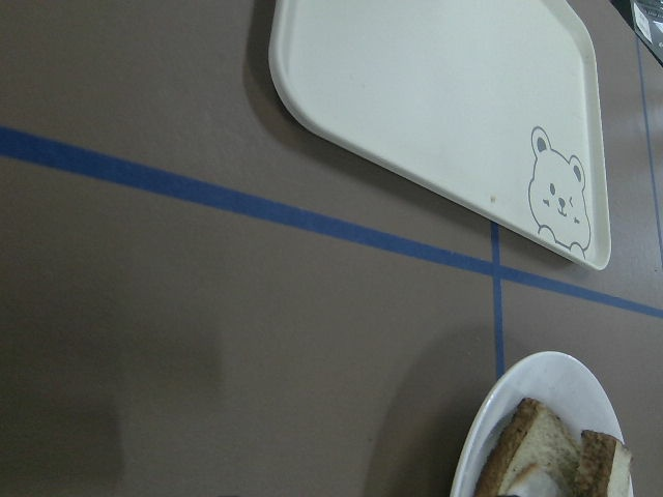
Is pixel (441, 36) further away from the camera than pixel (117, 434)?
yes
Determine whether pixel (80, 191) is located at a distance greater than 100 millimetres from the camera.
yes
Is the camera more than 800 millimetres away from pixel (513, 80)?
no
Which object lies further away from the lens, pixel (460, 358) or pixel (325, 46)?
pixel (460, 358)
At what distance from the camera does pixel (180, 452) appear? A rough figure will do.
178 millimetres
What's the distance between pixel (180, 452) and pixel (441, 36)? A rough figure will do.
300 millimetres
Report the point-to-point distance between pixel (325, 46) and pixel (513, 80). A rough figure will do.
205 millimetres
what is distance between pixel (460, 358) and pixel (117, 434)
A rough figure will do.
202 millimetres
